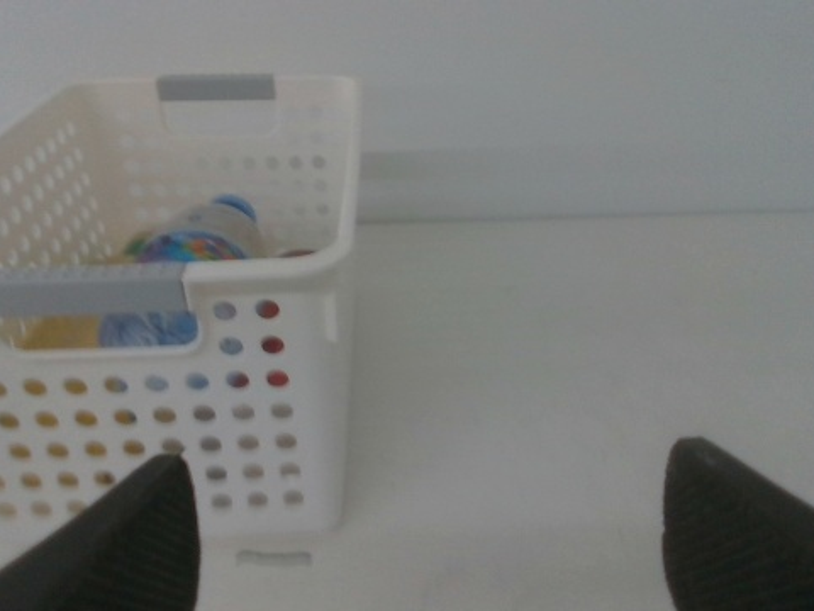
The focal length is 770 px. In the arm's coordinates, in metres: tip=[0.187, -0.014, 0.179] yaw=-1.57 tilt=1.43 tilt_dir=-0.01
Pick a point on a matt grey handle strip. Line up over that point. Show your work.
Matt grey handle strip: at (216, 89)
Spot straight below the gripper: below the image
Gap right in the image ≈ -0.116 m
Gap up in the image ≈ 0.396 m
Image right, in the arm's axes = (cos(yaw), sin(yaw)) = (cos(-1.57), sin(-1.57)) = (0.001, -1.000)
Image up, in the arm's axes = (-sin(yaw), cos(yaw)) = (1.000, 0.001)
Move = gap right × image right + gap up × image up = -0.116 × (0.001, -1.000) + 0.396 × (1.000, 0.001) = (0.396, 0.116) m
Target = tip + move = (0.187, -0.014) + (0.396, 0.116) = (0.583, 0.102) m
Length of the move = √(0.396² + 0.116²) = 0.413 m
Lined up already (within 0.02 m)? 0.413 ≥ 0.02, so no
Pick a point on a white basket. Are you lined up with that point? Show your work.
White basket: at (287, 306)
Spot straight below the gripper: below the image
Gap right in the image ≈ -0.043 m
Gap up in the image ≈ 0.142 m
Image right, in the arm's axes = (cos(yaw), sin(yaw)) = (cos(-1.57), sin(-1.57)) = (0.001, -1.000)
Image up, in the arm's axes = (-sin(yaw), cos(yaw)) = (1.000, 0.001)
Move = gap right × image right + gap up × image up = -0.043 × (0.001, -1.000) + 0.142 × (1.000, 0.001) = (0.142, 0.043) m
Target = tip + move = (0.187, -0.014) + (0.142, 0.043) = (0.329, 0.029) m
Length of the move = √(0.142² + 0.043²) = 0.148 m
Lined up (within 0.02 m)? 0.148 ≥ 0.02, so no
